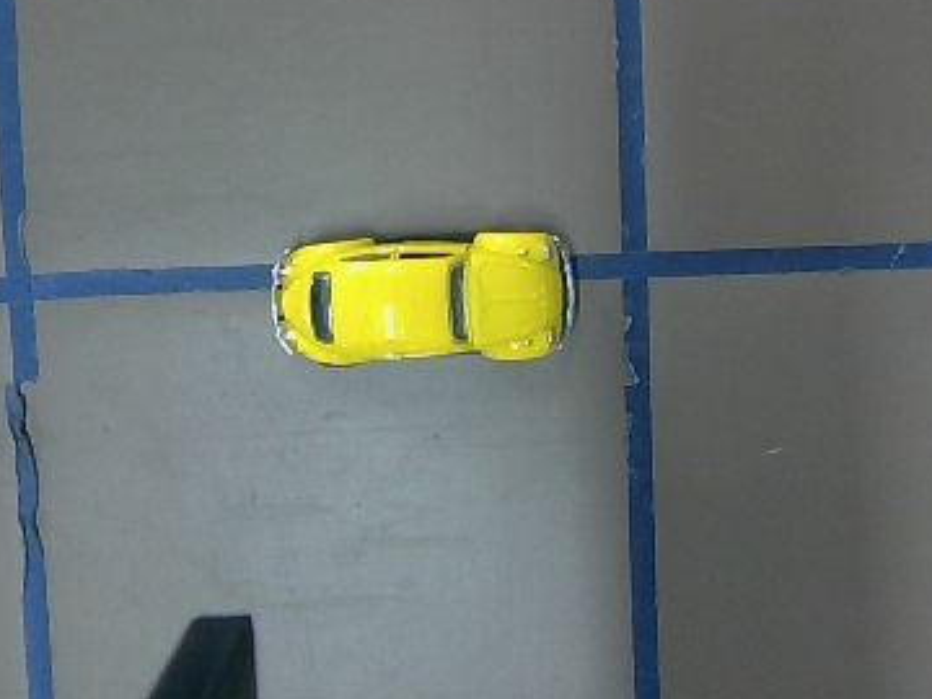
Input: teleop check: sideways distance from claw to the yellow beetle car?
Output: 7.3 cm to the left
Input: Would moving the gripper 12 cm in its pointing direction leave it still before the yellow beetle car? Yes or no?
Output: yes
